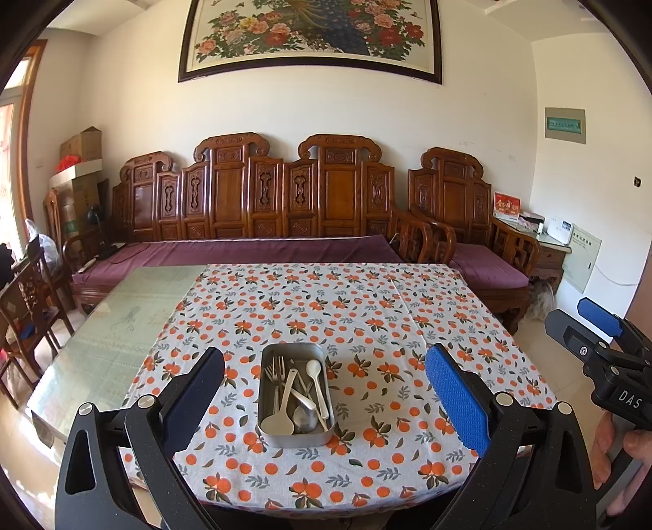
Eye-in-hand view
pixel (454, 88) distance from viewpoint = 122.8 centimetres
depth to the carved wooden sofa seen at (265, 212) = 150.3 centimetres
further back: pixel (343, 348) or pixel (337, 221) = pixel (337, 221)
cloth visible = true
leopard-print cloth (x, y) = not in this picture
